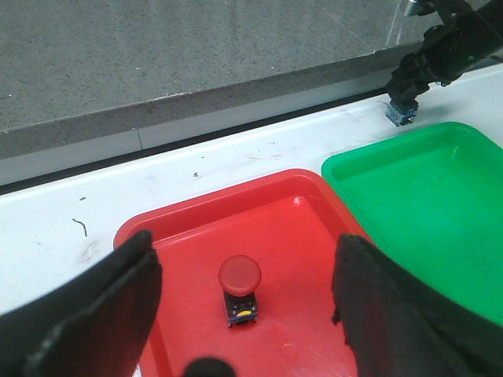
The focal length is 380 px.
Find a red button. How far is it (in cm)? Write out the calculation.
Pixel: (240, 274)
Edges: (233, 256), (246, 295)
Size in the image = √((246 - 233)² + (295 - 256)²) = 41 px
Physical size ≈ 3.6 cm
Distance from the camera = focal length · physical size / size in the image = 380 · 3.6 / 41 = 33.4 cm
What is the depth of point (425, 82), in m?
0.540
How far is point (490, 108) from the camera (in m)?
0.661
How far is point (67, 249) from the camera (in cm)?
44.6
